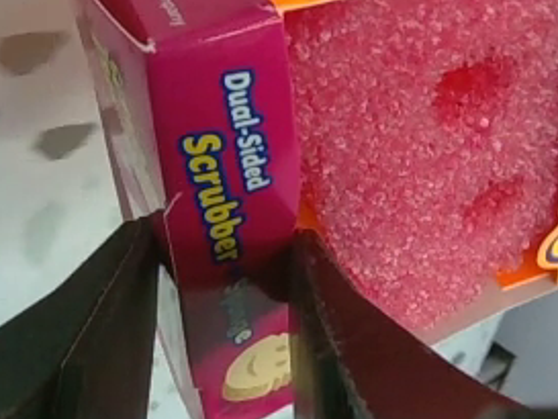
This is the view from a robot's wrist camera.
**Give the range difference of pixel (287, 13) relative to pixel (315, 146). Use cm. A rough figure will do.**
-2 centimetres

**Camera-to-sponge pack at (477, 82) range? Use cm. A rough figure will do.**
13 centimetres

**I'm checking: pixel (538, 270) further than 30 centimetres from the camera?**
No

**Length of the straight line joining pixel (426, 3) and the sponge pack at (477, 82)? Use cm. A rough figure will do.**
2 centimetres

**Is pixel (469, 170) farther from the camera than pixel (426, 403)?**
Yes

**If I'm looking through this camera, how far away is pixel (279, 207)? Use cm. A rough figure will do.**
12 centimetres

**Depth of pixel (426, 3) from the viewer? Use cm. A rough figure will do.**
11 centimetres

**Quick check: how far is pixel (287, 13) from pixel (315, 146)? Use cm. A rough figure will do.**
3 centimetres

